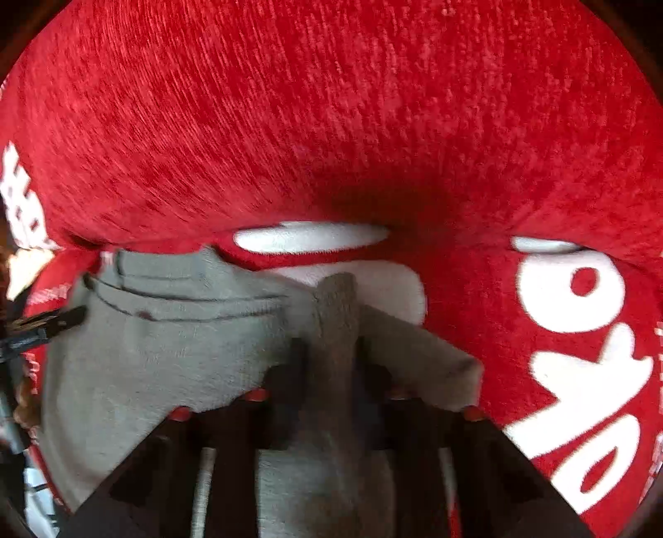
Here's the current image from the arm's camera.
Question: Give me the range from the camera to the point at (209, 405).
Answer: Roughly 121 mm

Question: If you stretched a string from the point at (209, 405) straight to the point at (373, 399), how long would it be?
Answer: Roughly 97 mm

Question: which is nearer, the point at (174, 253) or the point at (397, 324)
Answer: The point at (397, 324)

